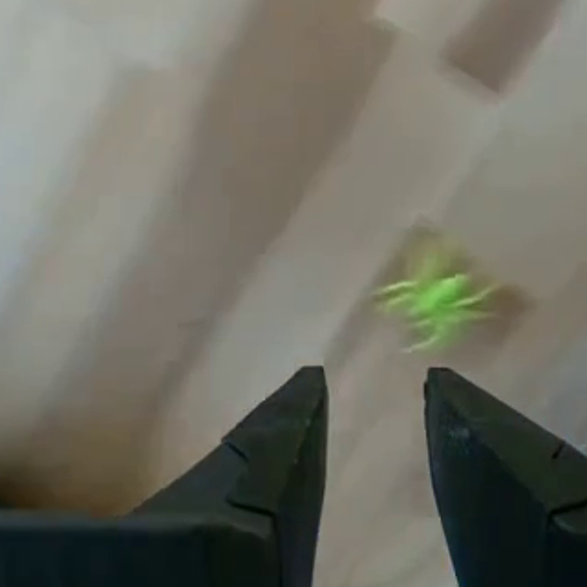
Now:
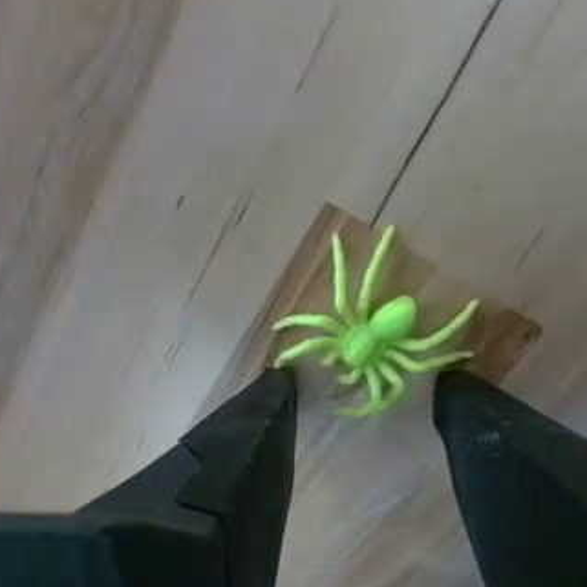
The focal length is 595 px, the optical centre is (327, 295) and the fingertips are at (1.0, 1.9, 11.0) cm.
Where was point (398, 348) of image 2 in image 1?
[453, 304]
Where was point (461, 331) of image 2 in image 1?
[491, 296]
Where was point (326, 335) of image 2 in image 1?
[413, 292]
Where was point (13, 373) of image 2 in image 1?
[224, 312]
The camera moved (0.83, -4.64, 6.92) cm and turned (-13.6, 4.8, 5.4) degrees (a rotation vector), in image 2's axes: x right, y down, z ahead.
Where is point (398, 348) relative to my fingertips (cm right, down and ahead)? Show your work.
Match in image 1: (453, 304)
Lens distortion: small
With the camera's turn undone = (453, 304) rotated by (13.6, -4.8, -5.4) degrees = (398, 152)
Disparity in y = 152 - 348 = -196 px
Pixels from centre = 152 - 295 = -143 px
Depth = (focal length * move down - pixels from centre * move ahead) / disparity = (595 * (-4.64) - (-143) * 6.92) / (-196) = (-2760.8 - (-989.56)) / (-196) = -1771.24 / (-196) = 9.0 cm
Right of the camera = (x - centre x) * depth / focal length = (398 - 327) * 9.0 / 595 = 1.1 cm
Down from the camera = (y - centre y) * depth / focal length = (348 - 295) * 9.0 / 595 = 0.8 cm
From the fingertips = (right, down, depth) - fingertips = (1.1, 0.8, 9.0) - (1.0, 1.9, 11.0) = (0.1, -1.1, -2.0) cm
Is that point where the fingertips would close? maybe
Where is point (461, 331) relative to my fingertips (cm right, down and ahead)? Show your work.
Match in image 1: (491, 296)
Lens distortion: small
With the camera's turn undone = (491, 296) rotated by (13.6, -4.8, -5.4) degrees = (435, 140)
Disparity in y = 140 - 331 = -191 px
Pixels from centre = 140 - 295 = -155 px
Depth = (focal length * move down - pixels from centre * move ahead) / disparity = (595 * (-4.64) - (-155) * 6.92) / (-191) = (-2760.8 - (-1072.6)) / (-191) = -1688.2 / (-191) = 8.8 cm
Right of the camera = (x - centre x) * depth / focal length = (461 - 327) * 8.8 / 595 = 2.0 cm
Down from the camera = (y - centre y) * depth / focal length = (331 - 295) * 8.8 / 595 = 0.5 cm
From the fingertips = (right, down, depth) - fingertips = (2.0, 0.5, 8.8) - (1.0, 1.9, 11.0) = (1.0, -1.4, -2.2) cm
Is that point where the fingertips would close? no
